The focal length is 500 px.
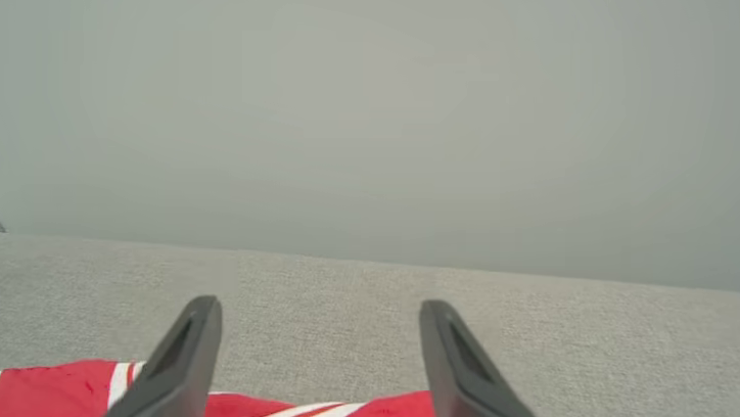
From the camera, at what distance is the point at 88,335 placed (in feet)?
0.966

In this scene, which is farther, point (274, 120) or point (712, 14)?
point (274, 120)

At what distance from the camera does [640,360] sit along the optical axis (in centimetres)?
31.0

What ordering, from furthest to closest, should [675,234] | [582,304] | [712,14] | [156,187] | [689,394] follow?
[156,187]
[675,234]
[712,14]
[582,304]
[689,394]

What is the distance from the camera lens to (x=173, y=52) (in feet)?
1.896

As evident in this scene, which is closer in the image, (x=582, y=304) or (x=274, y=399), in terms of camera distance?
(x=274, y=399)

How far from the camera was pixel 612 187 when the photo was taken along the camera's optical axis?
565mm

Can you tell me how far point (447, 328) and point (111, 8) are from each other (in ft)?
2.033

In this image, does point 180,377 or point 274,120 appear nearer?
point 180,377

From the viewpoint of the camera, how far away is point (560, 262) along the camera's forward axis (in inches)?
23.87

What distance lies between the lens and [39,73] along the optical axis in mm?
617

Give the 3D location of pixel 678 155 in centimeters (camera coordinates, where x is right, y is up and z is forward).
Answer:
(30.2, 5.0, 54.2)

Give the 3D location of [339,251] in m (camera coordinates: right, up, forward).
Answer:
(-0.040, -0.057, 0.648)

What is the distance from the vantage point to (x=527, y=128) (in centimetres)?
55.3

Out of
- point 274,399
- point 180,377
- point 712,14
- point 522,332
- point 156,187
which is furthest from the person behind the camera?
point 156,187

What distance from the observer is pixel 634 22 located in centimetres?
50.0

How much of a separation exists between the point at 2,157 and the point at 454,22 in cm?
65.4

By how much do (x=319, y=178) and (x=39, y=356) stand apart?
0.388 meters

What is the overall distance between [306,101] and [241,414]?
0.424 m

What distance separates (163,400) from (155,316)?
0.273m

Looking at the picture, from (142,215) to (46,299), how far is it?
368mm

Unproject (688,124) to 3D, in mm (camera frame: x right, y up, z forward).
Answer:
(302, 78, 529)

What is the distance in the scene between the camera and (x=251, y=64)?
0.569 m
